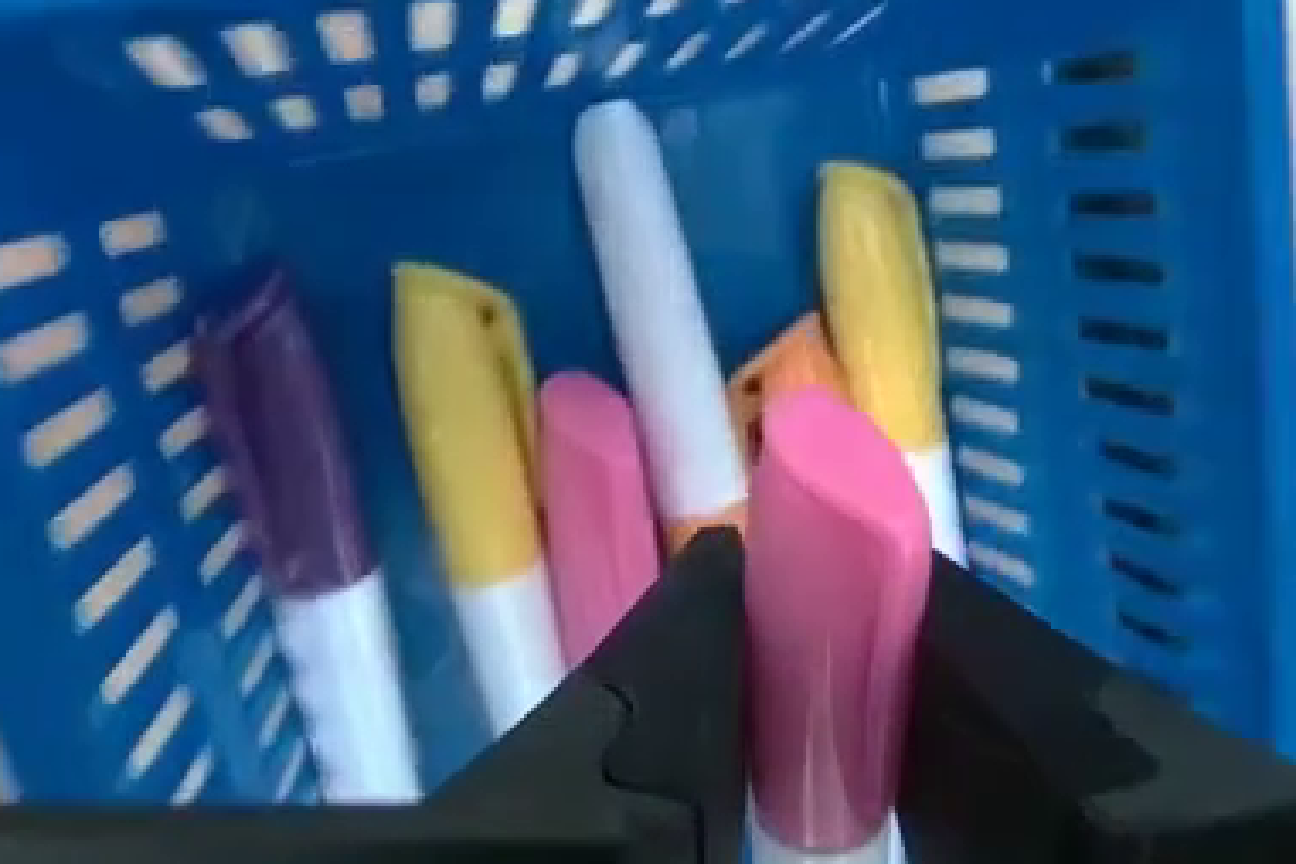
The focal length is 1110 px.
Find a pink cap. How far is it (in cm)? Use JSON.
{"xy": [603, 535], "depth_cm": 13.2}
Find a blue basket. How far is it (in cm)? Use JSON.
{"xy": [103, 117], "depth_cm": 9.3}
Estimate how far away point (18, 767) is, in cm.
7.9
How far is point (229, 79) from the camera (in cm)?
9.1
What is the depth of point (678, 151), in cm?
13.6
